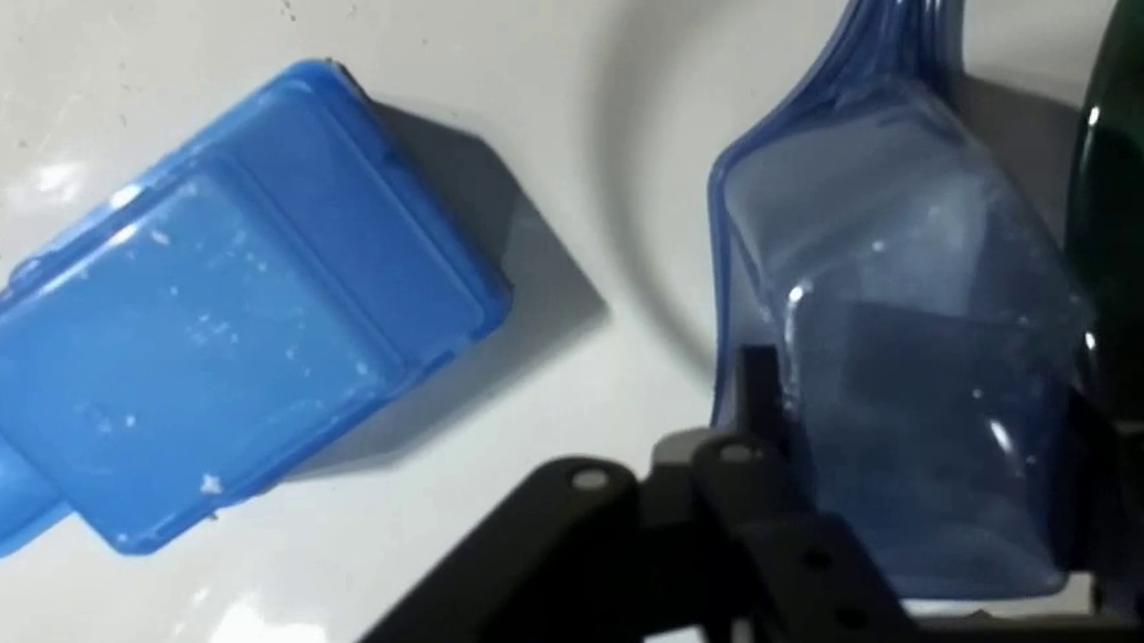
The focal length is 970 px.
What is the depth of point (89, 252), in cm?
14.3
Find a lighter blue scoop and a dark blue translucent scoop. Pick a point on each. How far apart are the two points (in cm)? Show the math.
Lighter blue scoop: at (219, 324), depth ≈ 14.7 cm
Dark blue translucent scoop: at (894, 246), depth ≈ 14.9 cm
Difference in the image plane ≈ 10.3 cm
Depth difference = 14.9 − 14.7 = 0.2 cm
Straight-line distance = √(difference in the image plane² + depth difference²) = √(10.3² + 0.2²) = 10.3 cm
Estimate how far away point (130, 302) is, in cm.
14.5
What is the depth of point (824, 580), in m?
0.094
